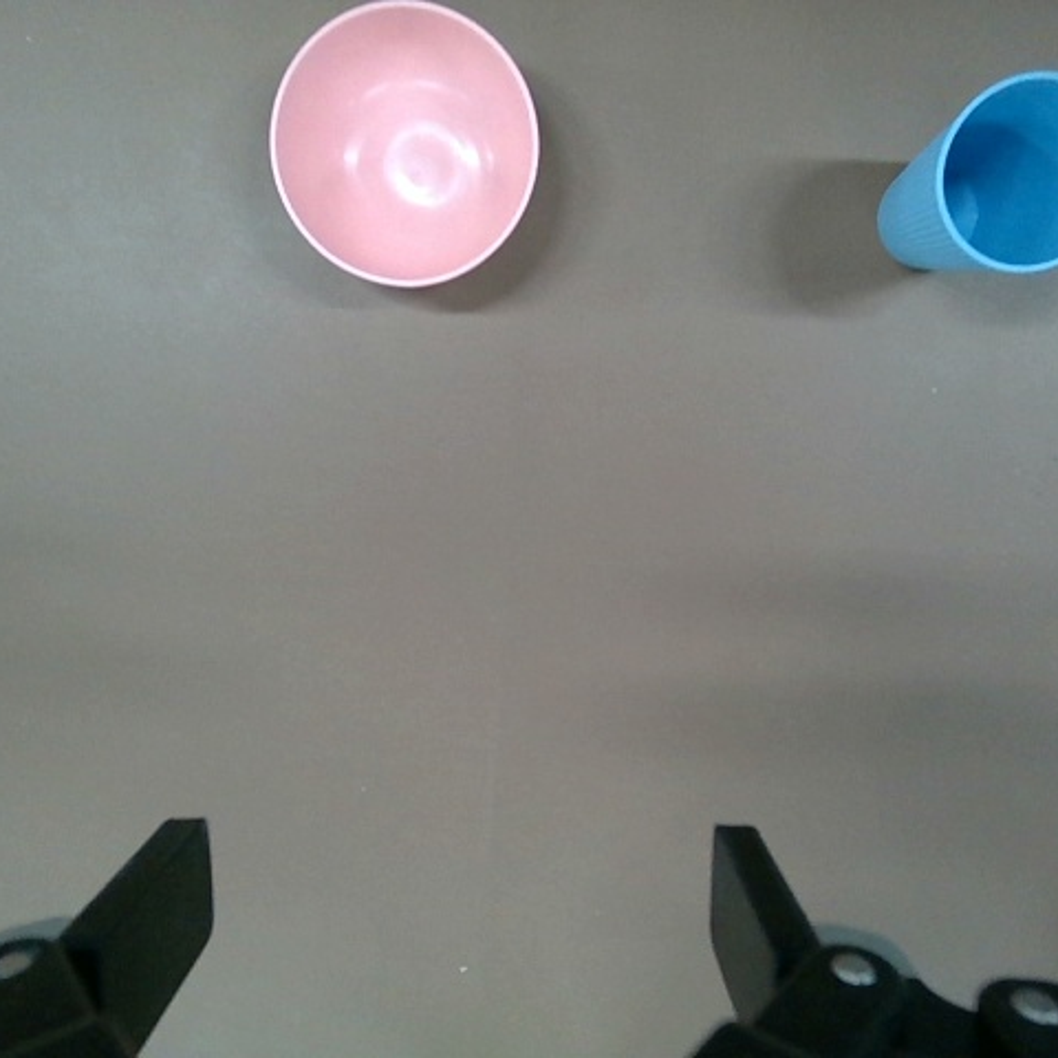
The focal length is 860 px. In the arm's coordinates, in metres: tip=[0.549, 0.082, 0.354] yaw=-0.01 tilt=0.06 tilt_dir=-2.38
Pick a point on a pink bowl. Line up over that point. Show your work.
Pink bowl: at (404, 131)
Going straight down, the gripper lands at: (525, 541)
Offset right in the image ≈ -0.063 m
Offset up in the image ≈ 0.228 m
Image right, in the arm's axes = (cos(yaw), sin(yaw)) = (cos(-0.01), sin(-0.01)) = (1.000, -0.010)
Image up, in the arm's axes = (-sin(yaw), cos(yaw)) = (0.010, 1.000)
Move = offset right * image right + offset up * image up = -0.063 * (1.000, -0.010) + 0.228 * (0.010, 1.000) = (-0.061, 0.229) m
Target = tip + move = (0.549, 0.082) + (-0.061, 0.229) = (0.488, 0.311) m
Length of the move = sqrt((-0.061)^2 + 0.229^2) = 0.237 m
Lined up already (within 0.02 m)? 0.237 >= 0.02, so no
